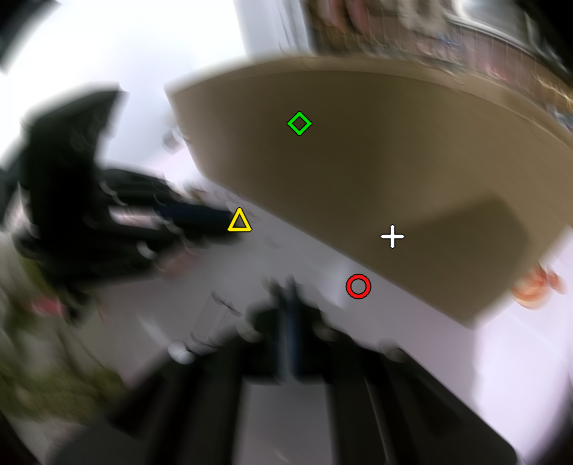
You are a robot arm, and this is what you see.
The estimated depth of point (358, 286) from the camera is twelve centimetres.
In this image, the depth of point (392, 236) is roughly nine centimetres.
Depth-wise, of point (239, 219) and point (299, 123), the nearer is point (299, 123).
